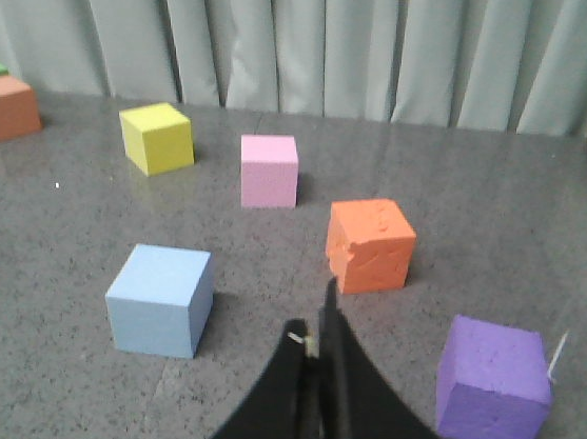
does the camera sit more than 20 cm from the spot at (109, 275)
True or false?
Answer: True.
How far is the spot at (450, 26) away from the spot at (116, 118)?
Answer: About 47.6 cm apart.
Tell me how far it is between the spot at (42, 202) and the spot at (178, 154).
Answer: Straight line: 15.5 cm.
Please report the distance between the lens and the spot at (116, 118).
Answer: Close to 74.3 cm.
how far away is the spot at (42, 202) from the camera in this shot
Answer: The spot at (42, 202) sits about 55.9 cm away.
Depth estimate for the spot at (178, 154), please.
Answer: Depth: 62.3 cm.
